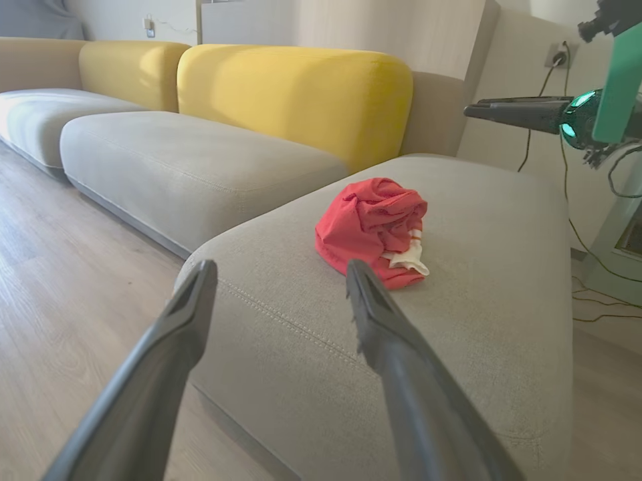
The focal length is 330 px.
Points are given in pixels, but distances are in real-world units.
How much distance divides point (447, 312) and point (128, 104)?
6.255 ft

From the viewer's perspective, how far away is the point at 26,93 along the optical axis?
1788 mm

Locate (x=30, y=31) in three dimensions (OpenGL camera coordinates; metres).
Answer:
(-2.464, 1.789, -2.422)

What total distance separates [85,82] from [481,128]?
2.628 meters

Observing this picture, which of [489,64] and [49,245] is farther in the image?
[489,64]

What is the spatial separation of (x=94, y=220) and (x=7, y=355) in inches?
27.48

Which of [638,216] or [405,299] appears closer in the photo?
[405,299]

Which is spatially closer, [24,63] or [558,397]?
[558,397]

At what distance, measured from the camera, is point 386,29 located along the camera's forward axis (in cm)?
127.2

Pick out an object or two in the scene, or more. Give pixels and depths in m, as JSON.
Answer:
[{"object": "garment", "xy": [372, 224], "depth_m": 0.426}]

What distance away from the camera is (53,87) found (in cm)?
213.1

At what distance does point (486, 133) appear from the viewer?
1419 millimetres

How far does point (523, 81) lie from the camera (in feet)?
4.263

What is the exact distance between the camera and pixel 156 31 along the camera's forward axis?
2070 mm

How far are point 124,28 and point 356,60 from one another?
223.0 centimetres

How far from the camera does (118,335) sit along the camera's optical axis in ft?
2.504

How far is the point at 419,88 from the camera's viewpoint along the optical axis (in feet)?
4.149

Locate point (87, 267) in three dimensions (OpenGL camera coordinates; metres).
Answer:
(-0.742, -0.087, -0.974)
